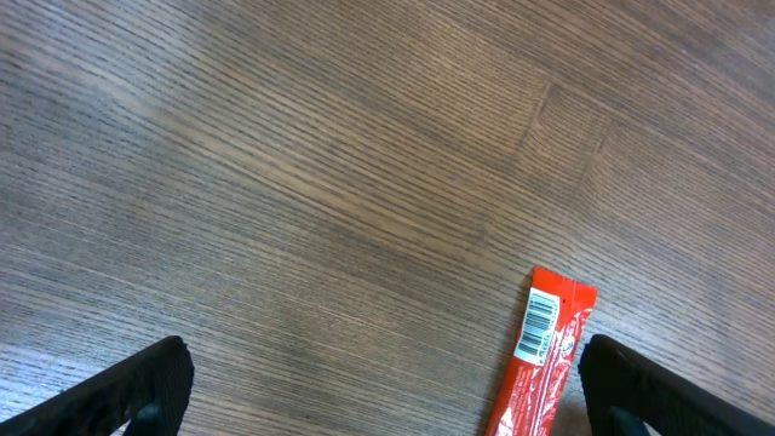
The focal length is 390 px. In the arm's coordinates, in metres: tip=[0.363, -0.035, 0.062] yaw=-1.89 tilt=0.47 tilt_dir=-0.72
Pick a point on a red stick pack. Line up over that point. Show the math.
Red stick pack: pixel (561, 300)
Going straight down, the gripper lands at: (352, 293)
Error right in the image: about 0.097 m
Error up in the image: about -0.006 m
Image right, in the arm's axes = (cos(yaw), sin(yaw)) = (cos(-1.89), sin(-1.89)) = (-0.314, -0.949)
Image up, in the arm's axes = (-sin(yaw), cos(yaw)) = (0.949, -0.314)
Move = error right * image right + error up * image up = 0.097 * (-0.314, -0.949) + (-0.006) * (0.949, -0.314) = (-0.036, -0.090) m
Target = tip + move = (0.363, -0.035) + (-0.036, -0.090) = (0.327, -0.125) m
Distance to move = sqrt((-0.036)^2 + (-0.090)^2) = 0.097 m
Already lined up (within 0.02 m)? 0.097 >= 0.02, so no
